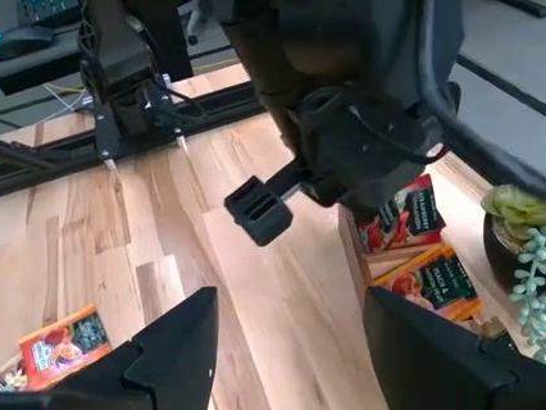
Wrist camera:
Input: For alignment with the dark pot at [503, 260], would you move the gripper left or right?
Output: Right
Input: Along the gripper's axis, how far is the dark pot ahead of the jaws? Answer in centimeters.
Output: Approximately 22.2 cm
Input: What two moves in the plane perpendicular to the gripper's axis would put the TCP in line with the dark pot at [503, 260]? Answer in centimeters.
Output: Right by 19.5 cm / down by 9.1 cm
